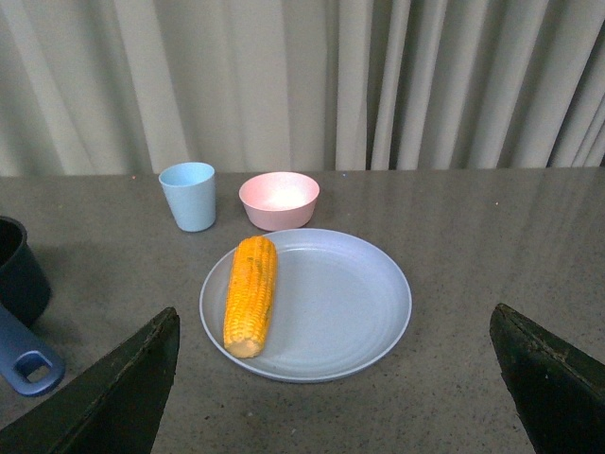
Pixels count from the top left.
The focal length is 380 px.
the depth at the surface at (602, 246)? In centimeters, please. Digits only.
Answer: 51.4
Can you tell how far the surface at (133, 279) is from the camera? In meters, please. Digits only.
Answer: 0.466
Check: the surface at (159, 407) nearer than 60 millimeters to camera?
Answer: nope
